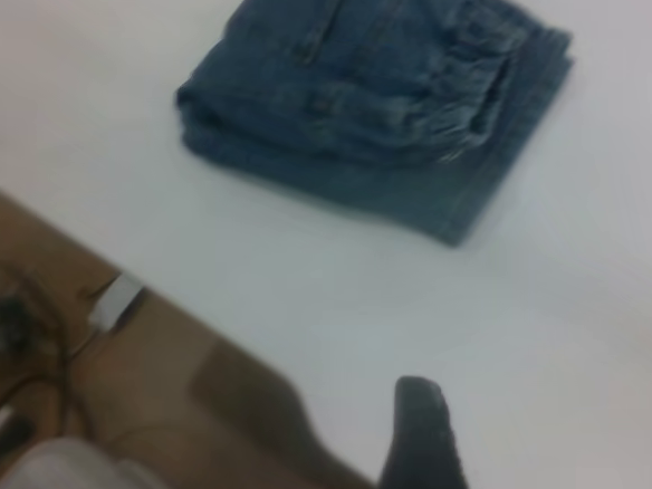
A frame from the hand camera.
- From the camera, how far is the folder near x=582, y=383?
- I can't see the folder here.
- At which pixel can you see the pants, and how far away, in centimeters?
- x=380, y=102, 50.1 centimetres
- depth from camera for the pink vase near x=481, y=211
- I can't see the pink vase here.
